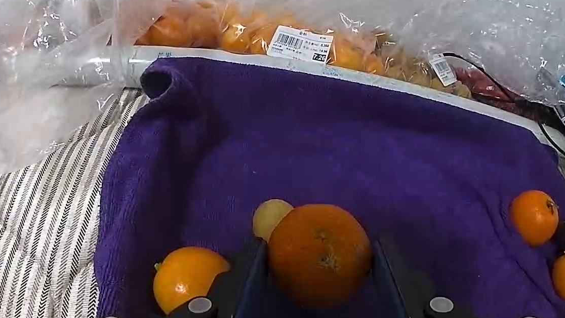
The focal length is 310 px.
Who is nearer to the camera, the large orange located at (320, 254) or the purple towel located at (325, 145)? Reply in plain English.
=> The large orange, I think.
From this photo, how wide is the large orange located at (320, 254)? Use inches. Reply in plain English.
=> roughly 1.5 inches
